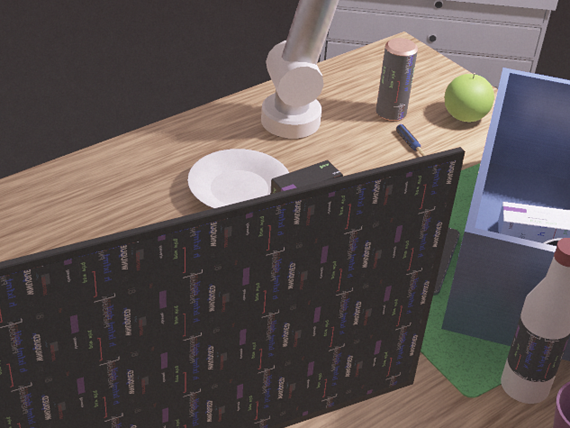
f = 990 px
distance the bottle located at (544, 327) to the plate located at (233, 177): 0.57 meters
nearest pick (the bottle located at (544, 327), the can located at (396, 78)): The bottle
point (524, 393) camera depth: 1.21 meters
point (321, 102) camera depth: 1.71 meters
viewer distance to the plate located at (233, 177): 1.53 meters
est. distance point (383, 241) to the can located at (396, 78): 0.71 meters
